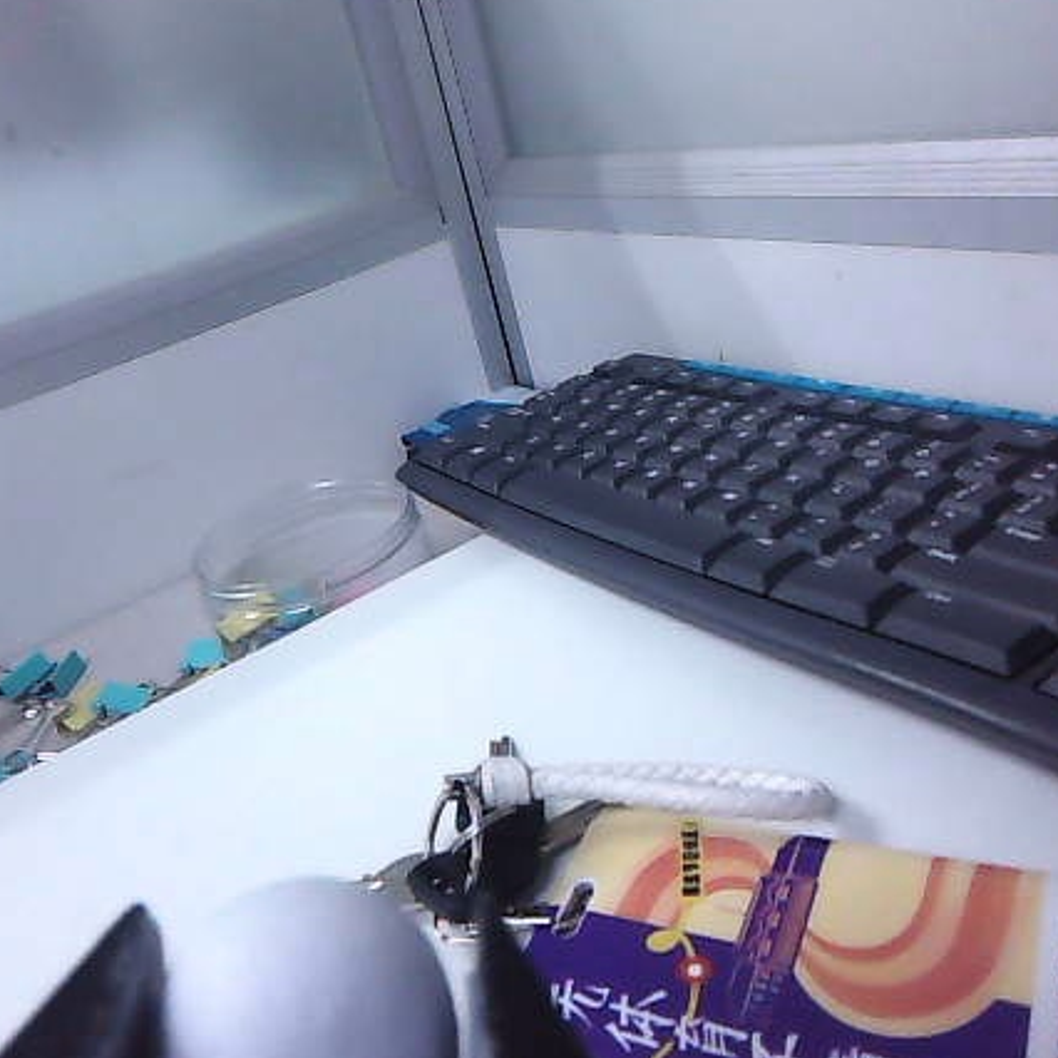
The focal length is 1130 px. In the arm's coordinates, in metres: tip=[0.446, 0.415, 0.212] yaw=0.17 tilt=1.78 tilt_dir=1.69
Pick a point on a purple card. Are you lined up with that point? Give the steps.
Purple card: pixel (813, 940)
Going straight down, the gripper lands at: (323, 915)
Error right in the image ≈ 0.061 m
Error up in the image ≈ 0.109 m, after correcting for the viewing angle (in raw pixels, the point is below the landing spot)
Image right, in the arm's axes = (cos(yaw), sin(yaw)) = (cos(0.17), sin(0.17)) = (0.986, 0.169)
Image up, in the arm's axes = (-sin(yaw), cos(yaw)) = (-0.169, 0.986)
Move = error right × image right + error up × image up = 0.061 × (0.986, 0.169) + 0.109 × (-0.169, 0.986) = (0.042, 0.118) m
Target = tip + move = (0.446, 0.415) + (0.042, 0.118) = (0.488, 0.533) m
Length of the move = √(0.042² + 0.118²) = 0.125 m
Lined up (within 0.02 m)? 0.125 ≥ 0.02, so no
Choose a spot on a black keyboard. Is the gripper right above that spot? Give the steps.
Black keyboard: pixel (863, 530)
Going straight down, the gripper lands at: (323, 915)
Error right in the image ≈ 0.116 m
Error up in the image ≈ 0.232 m
Image right, in the arm's axes = (cos(yaw), sin(yaw)) = (cos(0.17), sin(0.17)) = (0.986, 0.169)
Image up, in the arm's axes = (-sin(yaw), cos(yaw)) = (-0.169, 0.986)
Move = error right × image right + error up × image up = 0.116 × (0.986, 0.169) + 0.232 × (-0.169, 0.986) = (0.075, 0.248) m
Target = tip + move = (0.446, 0.415) + (0.075, 0.248) = (0.521, 0.663) m
Length of the move = √(0.075² + 0.248²) = 0.259 m
Lined up (within 0.02 m)? 0.259 ≥ 0.02, so no
